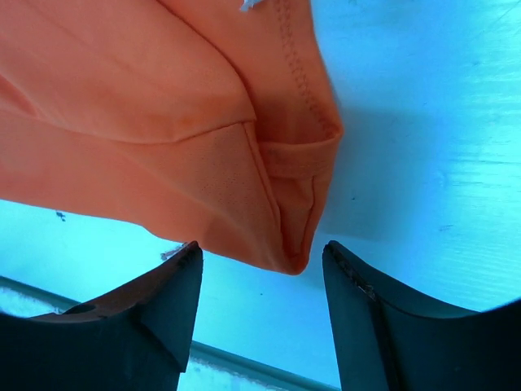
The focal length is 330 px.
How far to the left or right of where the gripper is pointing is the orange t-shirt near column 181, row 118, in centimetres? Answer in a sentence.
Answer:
To line the gripper up with the orange t-shirt near column 181, row 118, it needs to move 3.3 cm left.
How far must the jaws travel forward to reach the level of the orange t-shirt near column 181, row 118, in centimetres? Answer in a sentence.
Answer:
The along-axis distance from the fingertips to the orange t-shirt near column 181, row 118 works out to 3.8 cm.
